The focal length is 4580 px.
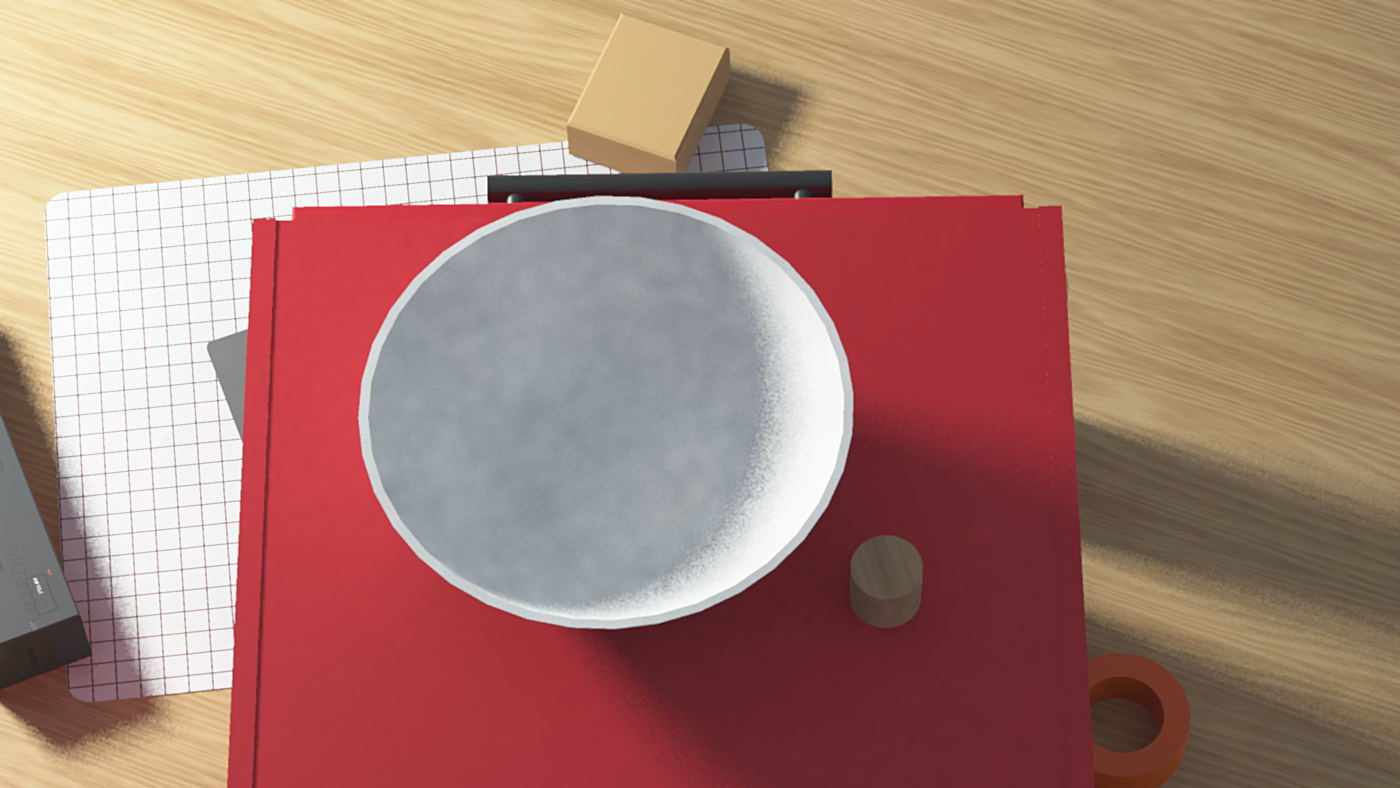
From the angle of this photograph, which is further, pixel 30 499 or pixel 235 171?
pixel 235 171

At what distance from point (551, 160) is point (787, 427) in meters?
0.439

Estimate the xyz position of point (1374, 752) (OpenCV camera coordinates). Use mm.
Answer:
(257, 137, 1748)

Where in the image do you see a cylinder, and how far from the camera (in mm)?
(886, 581), 1436 mm

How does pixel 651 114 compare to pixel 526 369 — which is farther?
pixel 651 114

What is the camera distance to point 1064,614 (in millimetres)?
1451

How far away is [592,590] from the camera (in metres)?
1.449

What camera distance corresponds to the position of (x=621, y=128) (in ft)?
6.105

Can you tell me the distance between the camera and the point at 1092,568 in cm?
178.8

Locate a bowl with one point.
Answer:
(606, 412)

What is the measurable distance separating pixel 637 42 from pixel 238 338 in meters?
0.205

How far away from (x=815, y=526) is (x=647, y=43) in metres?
0.456

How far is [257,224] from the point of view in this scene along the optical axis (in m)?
1.527

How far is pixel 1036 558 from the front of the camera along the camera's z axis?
1462 millimetres

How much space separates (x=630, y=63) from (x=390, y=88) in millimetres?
104

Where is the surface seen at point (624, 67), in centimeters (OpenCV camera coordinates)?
(-3.1, -13.4, 187.5)

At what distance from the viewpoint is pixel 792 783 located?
1.425m

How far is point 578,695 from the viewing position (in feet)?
4.726

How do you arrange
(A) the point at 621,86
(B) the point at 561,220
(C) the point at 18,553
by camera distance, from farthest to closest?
(A) the point at 621,86
(C) the point at 18,553
(B) the point at 561,220
